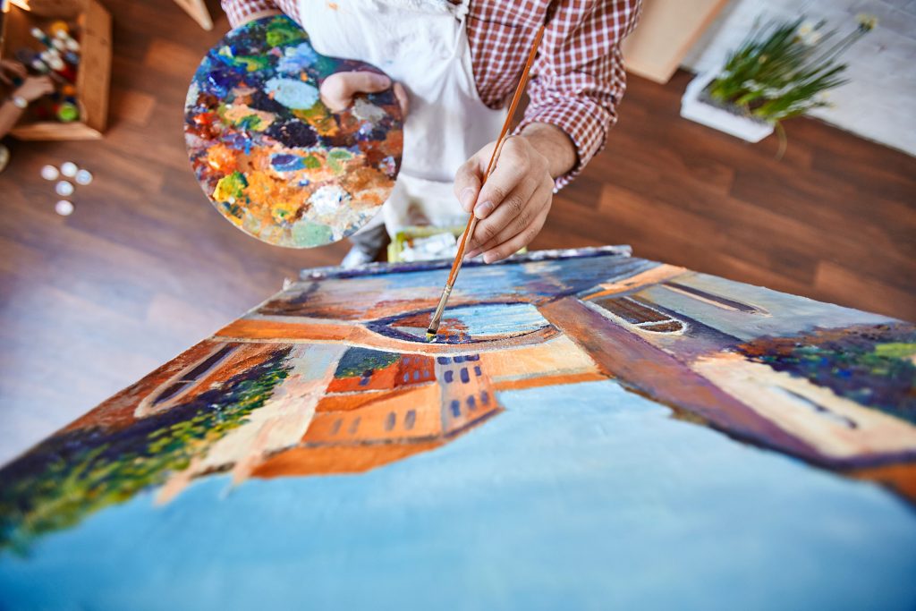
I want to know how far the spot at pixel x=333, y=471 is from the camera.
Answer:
The camera is 267 millimetres from the spot at pixel x=333, y=471.
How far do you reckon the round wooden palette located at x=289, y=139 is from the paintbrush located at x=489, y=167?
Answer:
The distance is about 265 millimetres.
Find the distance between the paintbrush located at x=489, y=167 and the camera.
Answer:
Roughly 426 millimetres from the viewpoint.
